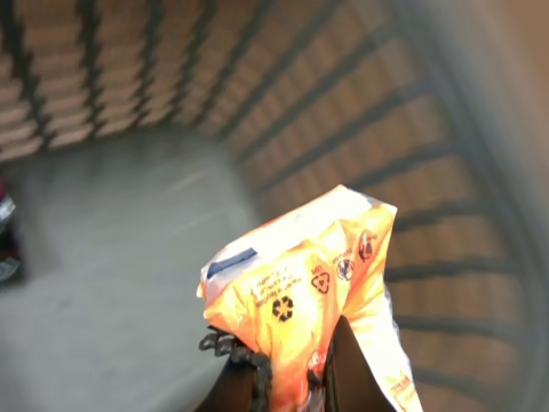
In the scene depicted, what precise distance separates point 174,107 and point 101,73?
88mm

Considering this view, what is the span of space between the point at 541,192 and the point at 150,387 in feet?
0.990

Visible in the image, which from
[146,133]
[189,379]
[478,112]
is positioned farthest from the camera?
[146,133]

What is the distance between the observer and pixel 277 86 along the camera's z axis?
0.281 m

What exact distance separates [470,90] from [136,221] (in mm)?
272

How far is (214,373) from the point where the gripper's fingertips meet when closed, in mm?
253

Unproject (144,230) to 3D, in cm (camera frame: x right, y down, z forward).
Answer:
(-11.2, 2.1, 32.9)

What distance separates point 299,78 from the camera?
26.3cm

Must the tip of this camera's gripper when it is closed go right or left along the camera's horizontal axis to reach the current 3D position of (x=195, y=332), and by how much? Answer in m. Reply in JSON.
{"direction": "left", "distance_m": 0.073}

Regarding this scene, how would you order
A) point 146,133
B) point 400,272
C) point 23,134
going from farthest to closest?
point 146,133, point 23,134, point 400,272

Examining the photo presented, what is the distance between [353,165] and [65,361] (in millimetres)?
256

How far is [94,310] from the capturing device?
0.299 metres

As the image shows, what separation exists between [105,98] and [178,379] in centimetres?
22.7

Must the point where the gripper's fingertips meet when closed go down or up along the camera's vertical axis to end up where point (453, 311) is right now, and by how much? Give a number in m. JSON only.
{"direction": "down", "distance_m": 0.030}

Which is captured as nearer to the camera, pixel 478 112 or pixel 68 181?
pixel 478 112

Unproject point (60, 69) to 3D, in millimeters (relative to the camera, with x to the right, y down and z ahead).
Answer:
(-129, -83, 232)

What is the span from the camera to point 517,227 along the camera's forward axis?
0.580 ft

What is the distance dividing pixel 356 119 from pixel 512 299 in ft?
0.451

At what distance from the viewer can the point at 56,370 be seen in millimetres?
281

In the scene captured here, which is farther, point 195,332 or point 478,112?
point 195,332

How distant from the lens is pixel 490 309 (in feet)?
0.656

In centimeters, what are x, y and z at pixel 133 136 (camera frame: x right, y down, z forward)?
(-12.7, -6.3, 34.4)

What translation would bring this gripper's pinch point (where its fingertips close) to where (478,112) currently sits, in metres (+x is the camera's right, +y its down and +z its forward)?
(0.095, -0.080, 0.080)

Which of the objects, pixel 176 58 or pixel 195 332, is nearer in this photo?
pixel 176 58

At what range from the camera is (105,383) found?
0.292 m

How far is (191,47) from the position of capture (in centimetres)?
27.0

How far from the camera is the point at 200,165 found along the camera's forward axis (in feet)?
1.194
